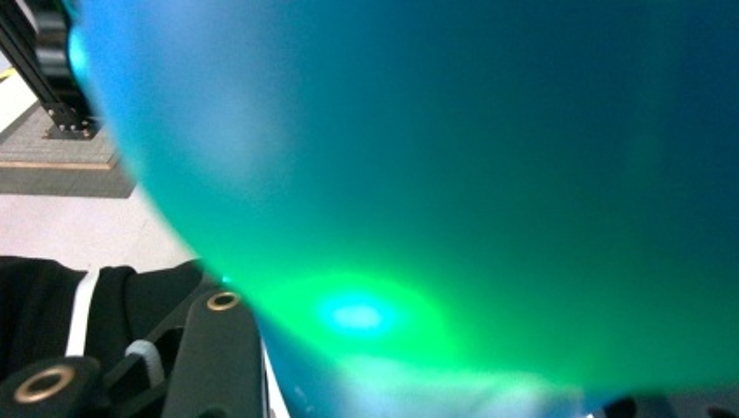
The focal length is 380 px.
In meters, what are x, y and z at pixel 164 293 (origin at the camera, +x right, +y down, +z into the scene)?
(-0.184, 0.077, 0.339)

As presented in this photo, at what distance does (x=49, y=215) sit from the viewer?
1.265 m

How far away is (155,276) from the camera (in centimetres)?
35.7

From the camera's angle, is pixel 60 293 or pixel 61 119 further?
pixel 61 119

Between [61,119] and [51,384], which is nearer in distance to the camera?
[51,384]

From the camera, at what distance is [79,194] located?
1.334 meters

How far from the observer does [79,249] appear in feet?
3.842

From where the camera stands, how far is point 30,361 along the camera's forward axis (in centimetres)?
27.8

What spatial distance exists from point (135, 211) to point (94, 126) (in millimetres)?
594

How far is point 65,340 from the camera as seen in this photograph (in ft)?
0.959

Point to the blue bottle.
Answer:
(454, 157)

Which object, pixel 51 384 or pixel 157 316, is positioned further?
pixel 157 316

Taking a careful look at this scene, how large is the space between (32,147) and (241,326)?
196.1 cm

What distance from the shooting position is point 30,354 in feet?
0.923

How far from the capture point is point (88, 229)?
122.9cm

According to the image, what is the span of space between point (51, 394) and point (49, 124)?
2.056m

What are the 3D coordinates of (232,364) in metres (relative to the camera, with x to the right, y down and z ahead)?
(-0.022, 0.025, 0.061)

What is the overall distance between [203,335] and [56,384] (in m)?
0.020
